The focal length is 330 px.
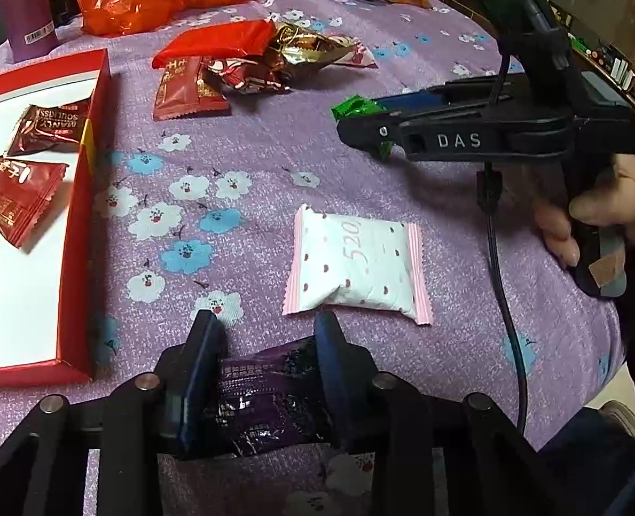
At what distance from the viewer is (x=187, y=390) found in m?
0.075

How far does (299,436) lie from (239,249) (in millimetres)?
86

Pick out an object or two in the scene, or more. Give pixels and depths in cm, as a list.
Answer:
- bench (227, 139): 18.8 cm
- red box (78, 225): 11.6 cm
- purple snack (271, 401): 9.5 cm

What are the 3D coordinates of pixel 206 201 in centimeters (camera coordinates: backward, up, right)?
(-16.0, 2.9, -5.6)

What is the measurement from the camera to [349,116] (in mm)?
194

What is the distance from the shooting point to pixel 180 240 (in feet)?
0.467

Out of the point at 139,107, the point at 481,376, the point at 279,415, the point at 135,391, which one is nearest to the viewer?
the point at 135,391

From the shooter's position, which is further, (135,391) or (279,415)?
(279,415)

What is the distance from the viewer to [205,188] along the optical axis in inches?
6.42

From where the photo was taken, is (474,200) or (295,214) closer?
(295,214)

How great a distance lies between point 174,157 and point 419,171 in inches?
6.01

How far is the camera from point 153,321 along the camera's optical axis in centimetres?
12.0

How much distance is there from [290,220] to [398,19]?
1.486ft

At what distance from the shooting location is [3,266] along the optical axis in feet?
0.354

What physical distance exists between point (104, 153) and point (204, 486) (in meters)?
0.188

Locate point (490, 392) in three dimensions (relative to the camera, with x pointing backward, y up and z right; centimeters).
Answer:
(-12.8, -6.2, 8.1)

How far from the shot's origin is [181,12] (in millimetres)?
302

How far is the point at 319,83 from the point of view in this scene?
0.248 meters
